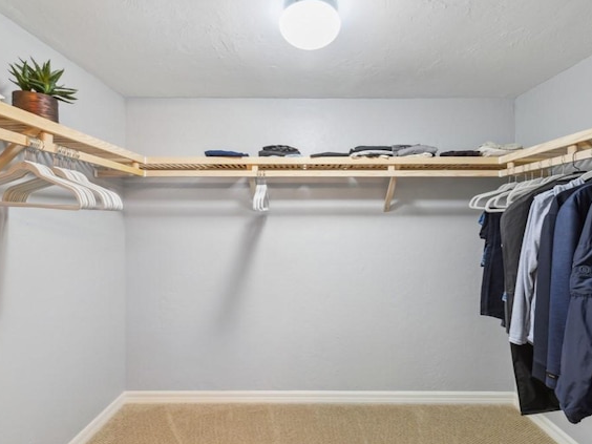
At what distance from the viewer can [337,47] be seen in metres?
1.55

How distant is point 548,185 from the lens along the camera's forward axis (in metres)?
1.35

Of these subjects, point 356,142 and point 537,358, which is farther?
point 356,142

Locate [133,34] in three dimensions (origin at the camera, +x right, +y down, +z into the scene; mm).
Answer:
(-772, -896, 1467)

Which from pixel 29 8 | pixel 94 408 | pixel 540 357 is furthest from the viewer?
pixel 94 408

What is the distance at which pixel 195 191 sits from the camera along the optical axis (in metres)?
2.25

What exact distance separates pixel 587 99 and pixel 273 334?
2395 mm

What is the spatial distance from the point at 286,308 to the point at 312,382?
576 millimetres

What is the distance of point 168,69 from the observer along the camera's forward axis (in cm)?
182

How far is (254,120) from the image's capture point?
2234 mm

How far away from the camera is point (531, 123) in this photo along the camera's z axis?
6.62ft

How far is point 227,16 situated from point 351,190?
1.30 meters

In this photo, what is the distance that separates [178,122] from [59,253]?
1144mm

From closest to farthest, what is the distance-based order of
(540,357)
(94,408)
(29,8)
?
(540,357) < (29,8) < (94,408)

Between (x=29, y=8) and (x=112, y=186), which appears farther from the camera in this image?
(x=112, y=186)

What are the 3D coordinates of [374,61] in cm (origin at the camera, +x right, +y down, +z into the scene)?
(44, -90, 168)

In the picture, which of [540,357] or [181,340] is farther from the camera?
[181,340]

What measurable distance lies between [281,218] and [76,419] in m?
1.69

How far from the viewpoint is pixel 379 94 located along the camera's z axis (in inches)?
84.4

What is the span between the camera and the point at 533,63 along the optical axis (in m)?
1.67

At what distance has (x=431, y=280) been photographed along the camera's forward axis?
2.21m

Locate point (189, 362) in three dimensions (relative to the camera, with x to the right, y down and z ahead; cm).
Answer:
(-78, 103, 227)

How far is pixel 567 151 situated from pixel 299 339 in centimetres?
192
